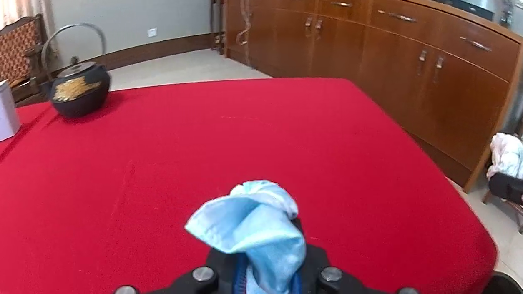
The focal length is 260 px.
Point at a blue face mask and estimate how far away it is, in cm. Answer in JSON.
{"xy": [251, 222], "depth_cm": 8.8}
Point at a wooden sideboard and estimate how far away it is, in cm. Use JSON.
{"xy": [441, 69], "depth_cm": 87.1}
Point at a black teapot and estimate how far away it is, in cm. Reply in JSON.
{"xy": [79, 90], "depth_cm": 37.4}
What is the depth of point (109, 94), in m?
0.504
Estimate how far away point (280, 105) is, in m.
0.453
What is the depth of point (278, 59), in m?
1.755
